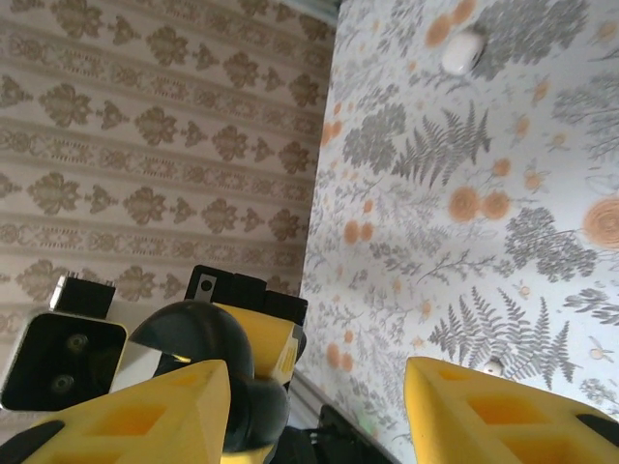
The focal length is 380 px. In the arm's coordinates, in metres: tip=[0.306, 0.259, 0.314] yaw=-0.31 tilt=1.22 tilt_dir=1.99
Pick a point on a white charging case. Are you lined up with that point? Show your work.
White charging case: pixel (463, 50)
Spot straight below the gripper: right of the image
Offset right in the image ~ -0.120 m
Offset up in the image ~ 0.335 m
Image right, in the arm's axes = (cos(yaw), sin(yaw)) = (cos(-0.31), sin(-0.31)) = (0.952, -0.305)
Image up, in the arm's axes = (-sin(yaw), cos(yaw)) = (0.305, 0.952)
Move = offset right * image right + offset up * image up = -0.120 * (0.952, -0.305) + 0.335 * (0.305, 0.952) = (-0.012, 0.356) m
Goal = tip + move = (0.306, 0.259) + (-0.012, 0.356) = (0.294, 0.615) m
Distance to move = sqrt((-0.012)**2 + 0.356**2) = 0.356 m
Lined up (within 0.02 m)? 0.356 >= 0.02, so no
